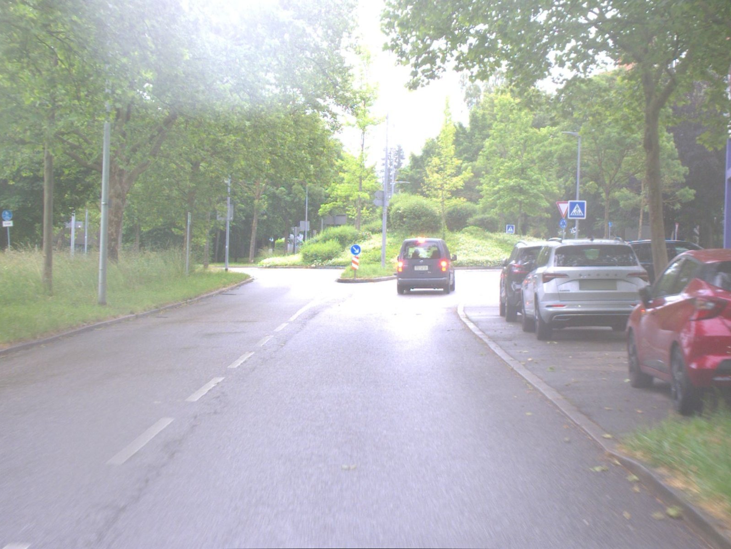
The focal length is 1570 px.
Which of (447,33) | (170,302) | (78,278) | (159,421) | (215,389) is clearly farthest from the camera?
(78,278)

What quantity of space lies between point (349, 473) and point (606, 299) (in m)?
14.2

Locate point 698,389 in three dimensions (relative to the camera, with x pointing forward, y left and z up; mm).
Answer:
(13391, -2840, -969)

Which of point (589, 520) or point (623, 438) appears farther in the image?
point (623, 438)

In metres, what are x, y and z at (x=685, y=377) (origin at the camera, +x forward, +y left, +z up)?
(13.81, -2.82, -0.90)

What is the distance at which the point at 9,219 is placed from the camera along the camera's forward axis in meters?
62.2

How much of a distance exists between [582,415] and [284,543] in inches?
245

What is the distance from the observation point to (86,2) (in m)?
24.3

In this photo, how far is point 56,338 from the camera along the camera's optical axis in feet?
81.5

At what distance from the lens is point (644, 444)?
1111 centimetres

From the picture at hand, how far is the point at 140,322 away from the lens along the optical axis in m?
30.4

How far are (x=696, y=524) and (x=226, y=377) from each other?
33.6 ft

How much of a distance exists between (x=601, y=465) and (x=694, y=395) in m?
2.94

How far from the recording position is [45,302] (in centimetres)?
3038

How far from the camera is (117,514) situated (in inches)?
347

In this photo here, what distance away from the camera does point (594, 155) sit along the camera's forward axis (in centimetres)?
7347

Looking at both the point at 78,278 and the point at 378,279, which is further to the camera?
the point at 378,279

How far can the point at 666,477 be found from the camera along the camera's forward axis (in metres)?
9.59

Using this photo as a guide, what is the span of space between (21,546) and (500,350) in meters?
14.9

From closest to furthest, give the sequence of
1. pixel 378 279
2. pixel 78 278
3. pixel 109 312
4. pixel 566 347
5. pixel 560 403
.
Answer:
1. pixel 560 403
2. pixel 566 347
3. pixel 109 312
4. pixel 78 278
5. pixel 378 279

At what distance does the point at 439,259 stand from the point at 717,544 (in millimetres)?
42930

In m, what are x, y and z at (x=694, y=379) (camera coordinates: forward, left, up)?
(13.37, -2.80, -0.88)

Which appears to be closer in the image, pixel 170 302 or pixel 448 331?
pixel 448 331
